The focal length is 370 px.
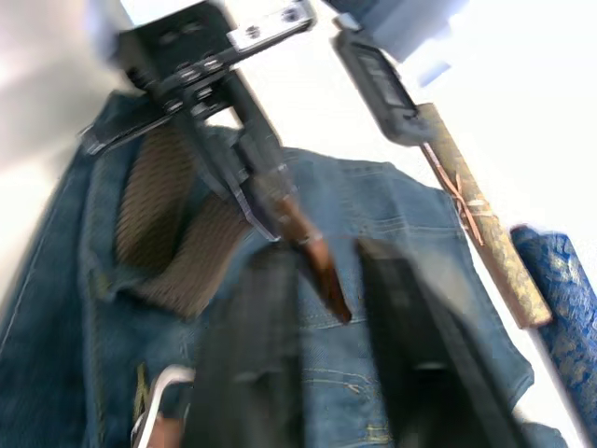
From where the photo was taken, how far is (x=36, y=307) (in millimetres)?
143

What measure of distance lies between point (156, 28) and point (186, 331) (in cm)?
13.1

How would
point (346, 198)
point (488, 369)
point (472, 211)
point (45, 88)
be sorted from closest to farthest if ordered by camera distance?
point (488, 369), point (45, 88), point (346, 198), point (472, 211)

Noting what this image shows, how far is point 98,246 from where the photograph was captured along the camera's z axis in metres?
0.164

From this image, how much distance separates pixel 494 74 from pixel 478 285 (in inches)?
18.21

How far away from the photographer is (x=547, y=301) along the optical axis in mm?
505

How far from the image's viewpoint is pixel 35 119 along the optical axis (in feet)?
0.620

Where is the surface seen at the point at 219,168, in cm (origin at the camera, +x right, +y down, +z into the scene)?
(-3.3, -2.1, 15.3)

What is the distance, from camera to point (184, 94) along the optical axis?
5.96 inches

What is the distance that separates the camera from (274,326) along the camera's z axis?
0.215 ft

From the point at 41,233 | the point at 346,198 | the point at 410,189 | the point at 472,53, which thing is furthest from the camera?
the point at 472,53

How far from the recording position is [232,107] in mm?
163

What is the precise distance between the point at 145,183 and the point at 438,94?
757mm

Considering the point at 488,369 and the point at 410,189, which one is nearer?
the point at 488,369

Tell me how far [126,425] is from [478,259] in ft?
1.642

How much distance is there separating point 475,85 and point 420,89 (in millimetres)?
109

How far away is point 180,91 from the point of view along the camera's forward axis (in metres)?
0.150

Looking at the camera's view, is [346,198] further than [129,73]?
Yes

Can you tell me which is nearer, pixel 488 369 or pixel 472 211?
pixel 488 369

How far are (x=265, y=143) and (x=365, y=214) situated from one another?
21.7 centimetres

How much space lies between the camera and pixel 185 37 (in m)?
0.151

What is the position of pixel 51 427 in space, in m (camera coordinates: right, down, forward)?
(-0.085, 0.072, 0.125)

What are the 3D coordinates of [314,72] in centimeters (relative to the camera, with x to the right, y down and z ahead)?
(2.0, -18.7, 46.8)
